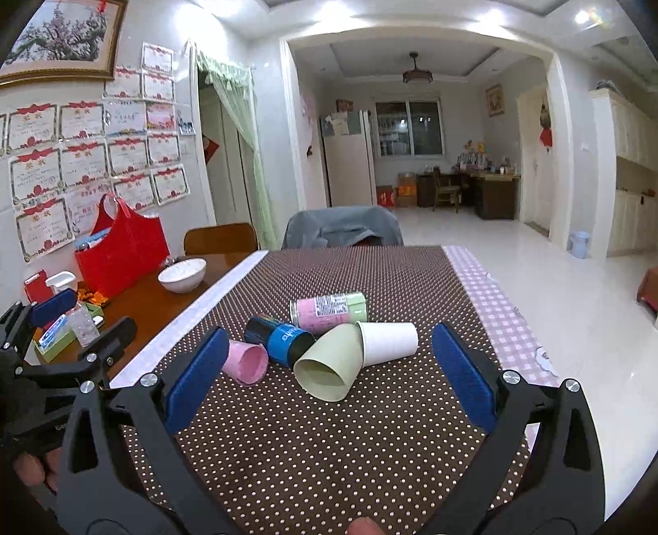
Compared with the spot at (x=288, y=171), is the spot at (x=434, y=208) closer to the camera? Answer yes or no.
no

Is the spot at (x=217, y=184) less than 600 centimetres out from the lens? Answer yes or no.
yes

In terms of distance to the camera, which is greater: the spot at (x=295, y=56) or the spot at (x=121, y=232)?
the spot at (x=295, y=56)

